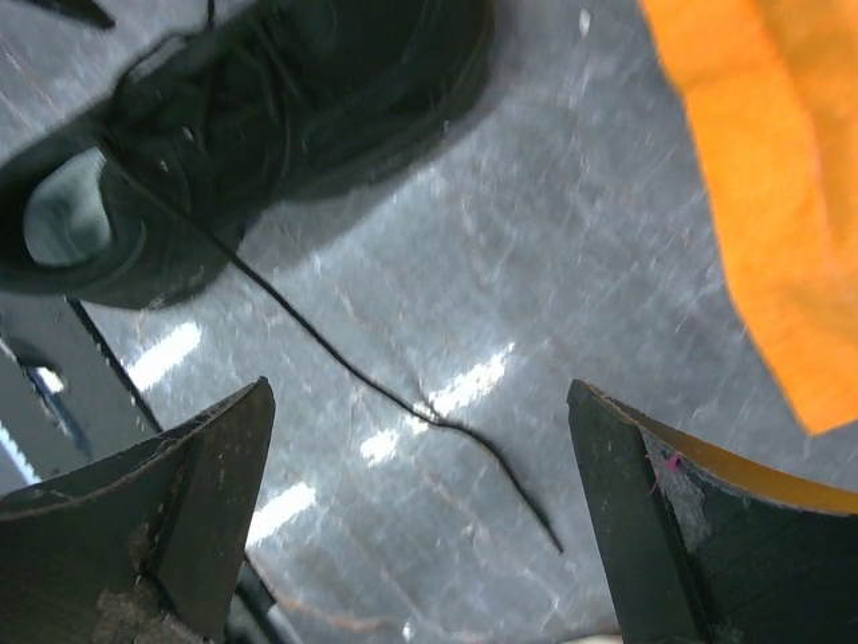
The lateral move that lines the hand up with the shoe located at x=304, y=99 is 46 mm left.
